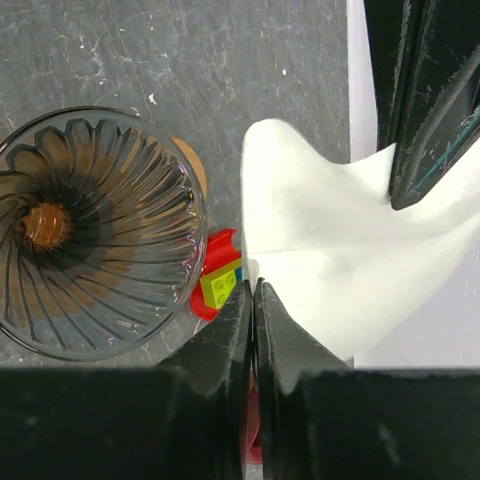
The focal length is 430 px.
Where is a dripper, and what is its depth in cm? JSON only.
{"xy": [86, 231], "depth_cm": 24.4}
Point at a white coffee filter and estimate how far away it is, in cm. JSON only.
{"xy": [327, 229], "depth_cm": 15.5}
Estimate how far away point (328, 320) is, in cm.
15.6
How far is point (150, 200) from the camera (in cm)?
22.6
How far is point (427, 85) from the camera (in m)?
0.116
